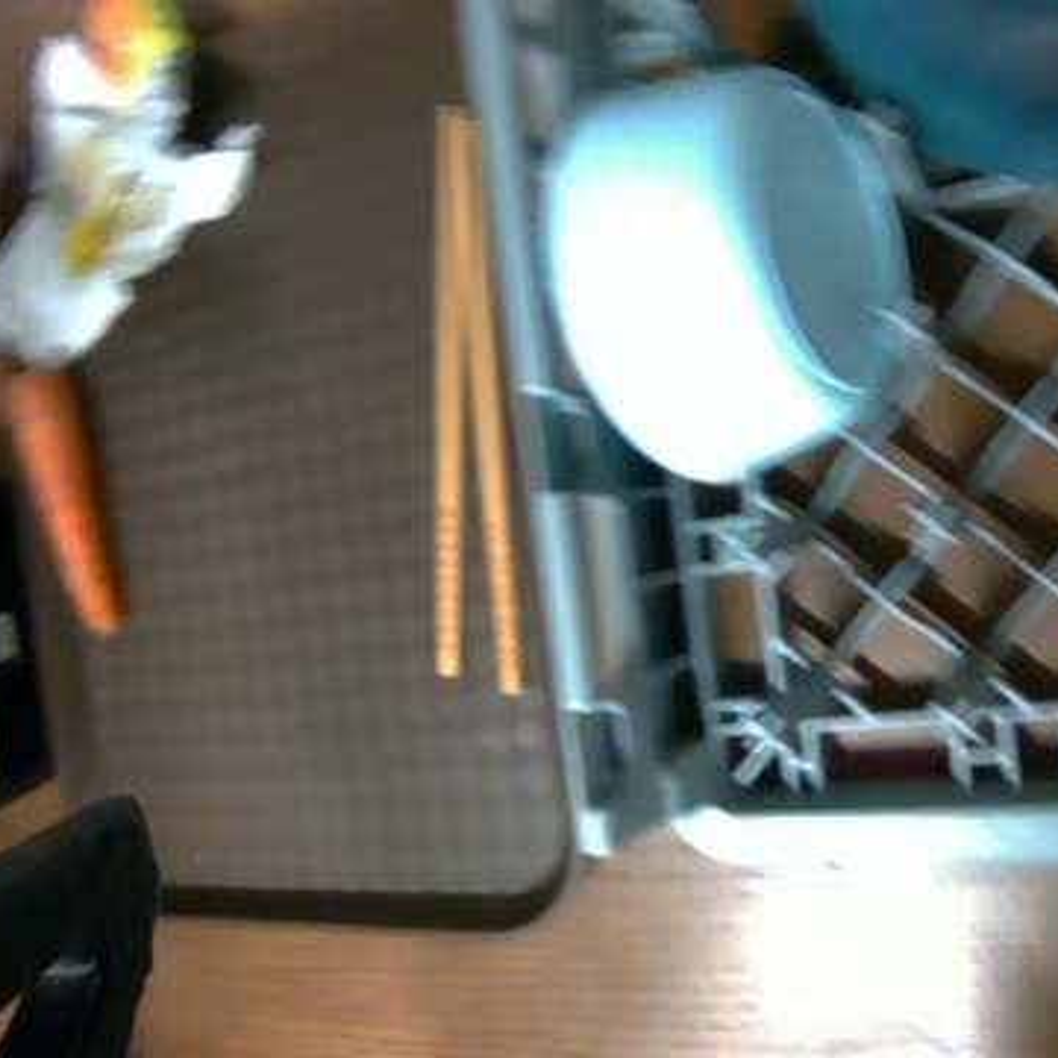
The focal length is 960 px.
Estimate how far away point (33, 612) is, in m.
0.504
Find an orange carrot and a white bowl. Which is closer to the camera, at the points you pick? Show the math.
Orange carrot: pixel (45, 401), depth: about 46.6 cm
White bowl: pixel (724, 239), depth: about 22.3 cm
Comparison: 22.3 < 46.6
Closer: white bowl
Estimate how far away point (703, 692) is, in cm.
35.4
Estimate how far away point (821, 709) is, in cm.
34.2
